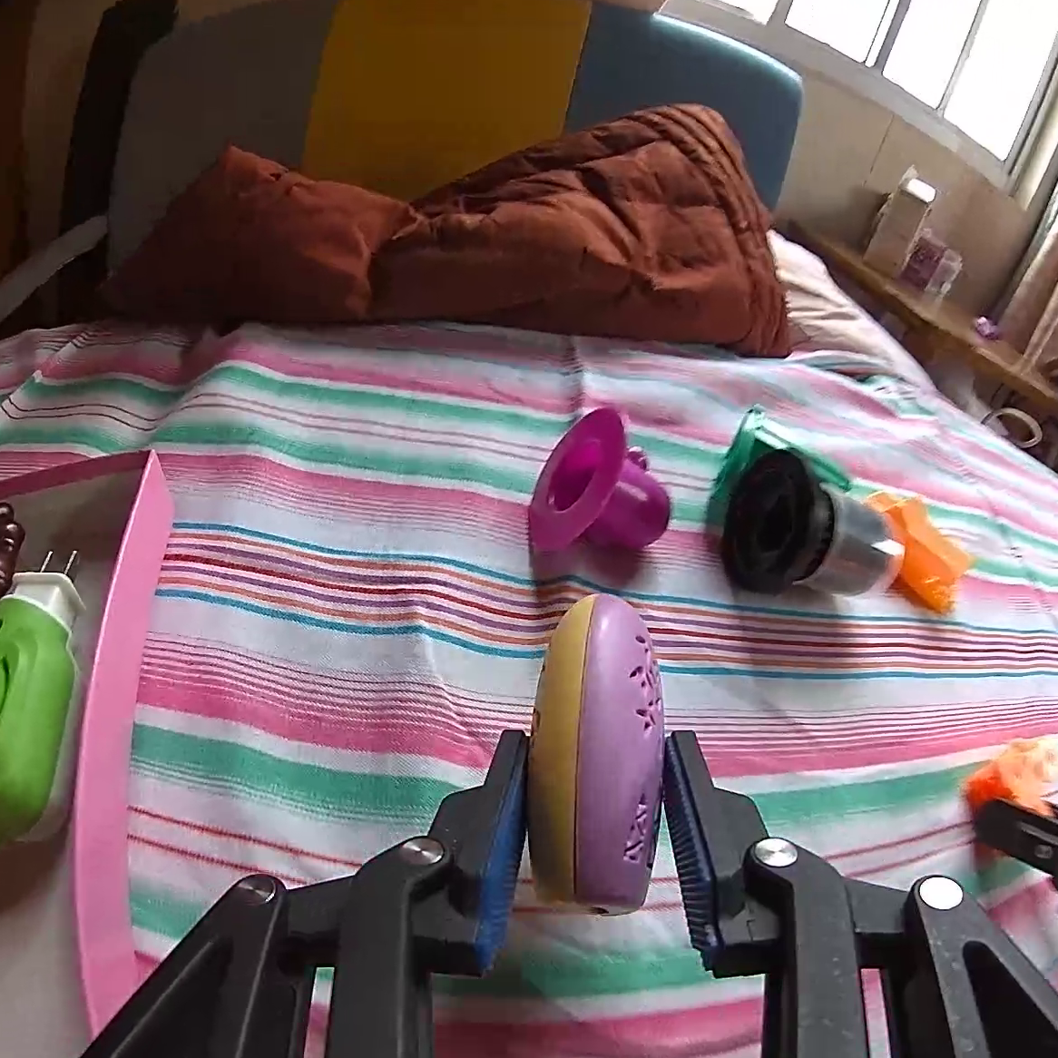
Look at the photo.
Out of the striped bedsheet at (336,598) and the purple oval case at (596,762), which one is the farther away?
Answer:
striped bedsheet
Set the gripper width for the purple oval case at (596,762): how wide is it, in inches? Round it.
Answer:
1
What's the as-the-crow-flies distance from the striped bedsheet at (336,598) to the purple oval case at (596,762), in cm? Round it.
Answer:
12
